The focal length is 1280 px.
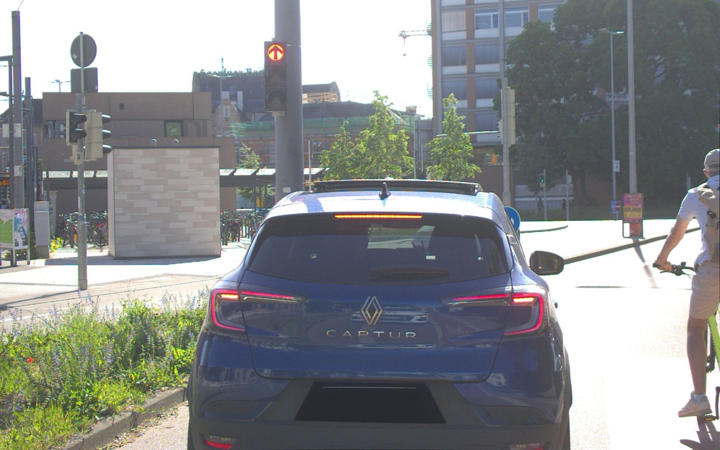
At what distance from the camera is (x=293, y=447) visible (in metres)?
5.47

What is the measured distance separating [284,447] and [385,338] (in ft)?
2.10

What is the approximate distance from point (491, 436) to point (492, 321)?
1.60 ft

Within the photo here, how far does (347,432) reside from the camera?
5.55 m

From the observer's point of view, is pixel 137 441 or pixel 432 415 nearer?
pixel 432 415

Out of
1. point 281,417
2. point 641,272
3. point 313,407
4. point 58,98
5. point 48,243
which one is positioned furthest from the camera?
point 58,98

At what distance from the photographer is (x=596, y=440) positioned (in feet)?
27.0

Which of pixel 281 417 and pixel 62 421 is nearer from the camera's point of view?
pixel 281 417

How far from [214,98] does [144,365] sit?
203 ft

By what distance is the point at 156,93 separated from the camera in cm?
7033

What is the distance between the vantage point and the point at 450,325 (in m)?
5.55

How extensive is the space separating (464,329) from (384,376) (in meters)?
0.40

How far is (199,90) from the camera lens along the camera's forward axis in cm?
7100

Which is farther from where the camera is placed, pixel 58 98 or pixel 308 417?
pixel 58 98

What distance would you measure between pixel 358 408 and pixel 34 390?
3652 mm

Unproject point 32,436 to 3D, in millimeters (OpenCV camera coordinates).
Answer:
(-1802, 1188, 7122)

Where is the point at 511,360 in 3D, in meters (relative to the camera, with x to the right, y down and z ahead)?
(0.66, 0.60, 5.54)

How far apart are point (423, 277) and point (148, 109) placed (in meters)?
66.1

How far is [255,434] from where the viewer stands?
18.4ft

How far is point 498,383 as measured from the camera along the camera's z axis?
18.0ft

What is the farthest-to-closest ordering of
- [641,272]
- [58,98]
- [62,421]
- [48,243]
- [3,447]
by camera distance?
[58,98], [48,243], [641,272], [62,421], [3,447]

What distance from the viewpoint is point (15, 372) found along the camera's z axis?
30.1 feet

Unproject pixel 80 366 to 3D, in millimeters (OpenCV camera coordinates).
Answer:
(-2049, 1071, 9501)
